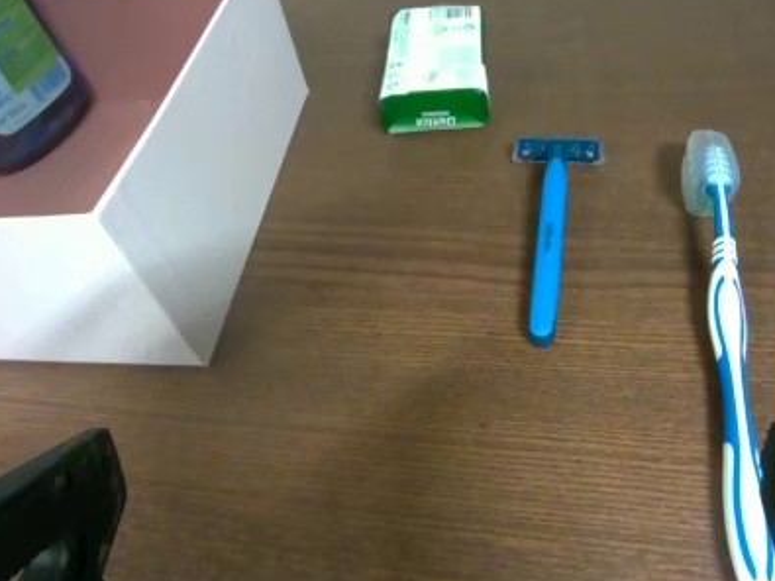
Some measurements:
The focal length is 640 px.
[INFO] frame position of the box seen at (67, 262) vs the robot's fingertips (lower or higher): Higher.
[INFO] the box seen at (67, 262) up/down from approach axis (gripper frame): Down: 0.026 meters.
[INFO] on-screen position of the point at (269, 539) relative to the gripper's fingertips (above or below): Below.
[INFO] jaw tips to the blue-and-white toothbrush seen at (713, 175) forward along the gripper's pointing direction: 0.182 meters.
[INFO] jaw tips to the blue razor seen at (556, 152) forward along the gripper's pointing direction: 0.227 meters.
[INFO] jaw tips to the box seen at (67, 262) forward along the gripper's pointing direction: 0.116 meters.
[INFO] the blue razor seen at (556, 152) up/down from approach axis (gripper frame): Down: 0.023 meters.
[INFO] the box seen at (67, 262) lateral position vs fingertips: Left: 0.121 meters.
